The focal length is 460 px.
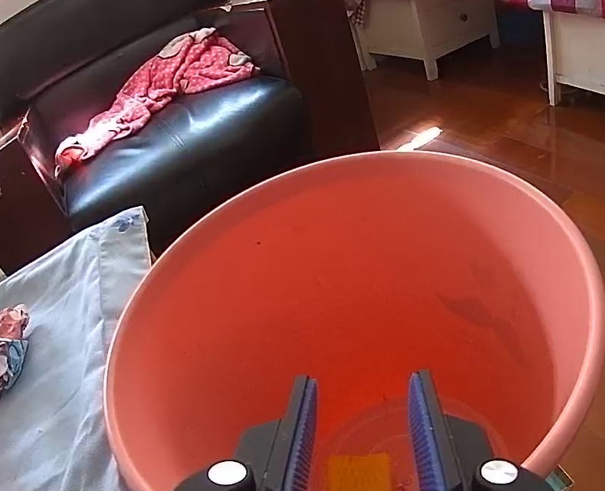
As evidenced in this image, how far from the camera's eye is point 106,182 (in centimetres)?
83.6

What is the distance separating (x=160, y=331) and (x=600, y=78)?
1.287 m

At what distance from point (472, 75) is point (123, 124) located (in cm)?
121.5

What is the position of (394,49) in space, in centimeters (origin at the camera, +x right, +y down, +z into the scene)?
(33.8, -76.5, 163.6)

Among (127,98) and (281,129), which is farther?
(127,98)

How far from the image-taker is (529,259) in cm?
20.3

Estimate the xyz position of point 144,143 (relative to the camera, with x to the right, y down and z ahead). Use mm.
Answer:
(-336, -215, 910)

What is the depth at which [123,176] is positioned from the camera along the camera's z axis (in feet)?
2.742

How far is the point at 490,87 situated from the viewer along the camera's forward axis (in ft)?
4.625

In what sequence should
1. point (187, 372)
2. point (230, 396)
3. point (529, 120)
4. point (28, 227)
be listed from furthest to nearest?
point (529, 120), point (28, 227), point (230, 396), point (187, 372)

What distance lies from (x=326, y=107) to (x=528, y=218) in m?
0.841

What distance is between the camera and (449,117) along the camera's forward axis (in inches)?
52.03

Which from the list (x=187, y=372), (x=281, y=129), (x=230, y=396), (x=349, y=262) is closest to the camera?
(x=187, y=372)

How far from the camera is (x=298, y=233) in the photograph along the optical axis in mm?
277

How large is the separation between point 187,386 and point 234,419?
0.043m

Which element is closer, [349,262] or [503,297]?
[503,297]

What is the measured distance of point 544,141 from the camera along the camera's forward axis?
1075 millimetres

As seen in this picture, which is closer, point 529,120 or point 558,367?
point 558,367

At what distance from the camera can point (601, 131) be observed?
1030mm

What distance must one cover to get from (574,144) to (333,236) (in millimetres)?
1045

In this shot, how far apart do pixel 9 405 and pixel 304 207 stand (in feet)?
0.817

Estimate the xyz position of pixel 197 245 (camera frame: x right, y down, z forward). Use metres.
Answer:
(-0.060, 0.000, 0.255)

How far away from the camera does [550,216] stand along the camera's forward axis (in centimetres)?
17.5
